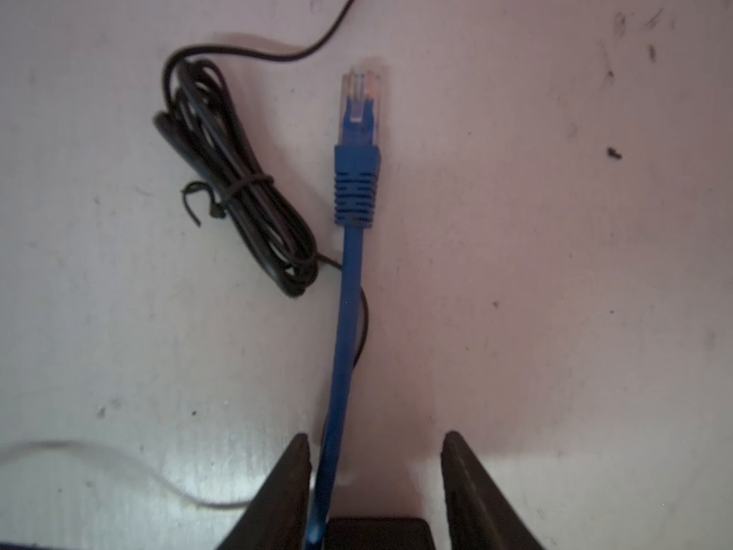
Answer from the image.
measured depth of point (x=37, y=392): 9.9 centimetres.
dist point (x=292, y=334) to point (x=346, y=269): 2.8 centimetres.
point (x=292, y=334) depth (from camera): 10.3 centimetres.
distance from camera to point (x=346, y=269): 9.6 centimetres.
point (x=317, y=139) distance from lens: 10.0 centimetres.
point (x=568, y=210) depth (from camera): 10.5 centimetres.
